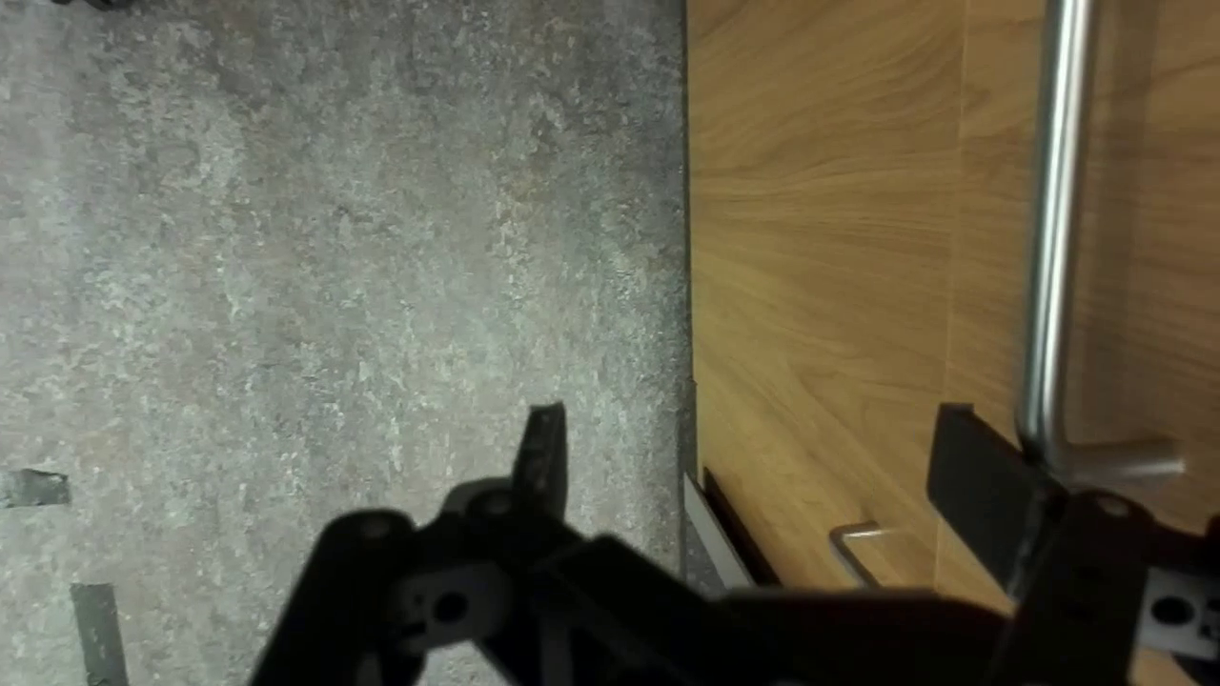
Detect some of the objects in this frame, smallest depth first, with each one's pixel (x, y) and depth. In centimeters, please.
1. wooden cabinet: [862, 183], 37.5 cm
2. gray tape strip: [95, 609], 91.6 cm

